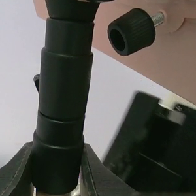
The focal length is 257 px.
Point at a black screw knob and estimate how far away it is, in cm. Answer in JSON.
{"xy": [132, 30], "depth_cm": 11.8}
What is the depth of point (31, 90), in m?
0.69
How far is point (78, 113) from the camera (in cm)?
11.6
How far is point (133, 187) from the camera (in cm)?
21.2
